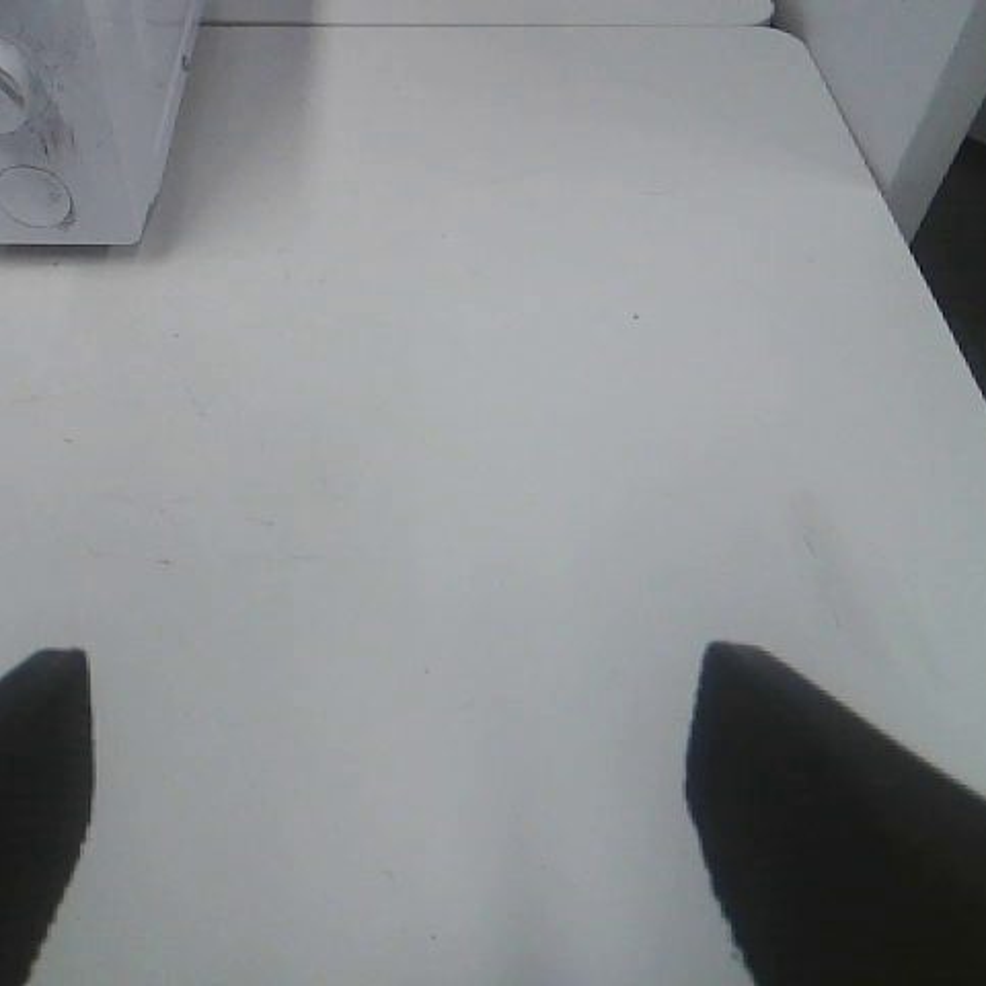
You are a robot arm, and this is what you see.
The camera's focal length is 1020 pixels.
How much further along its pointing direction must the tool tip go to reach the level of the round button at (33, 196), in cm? 40.6 cm
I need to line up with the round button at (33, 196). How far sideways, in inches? left: 6.4 in
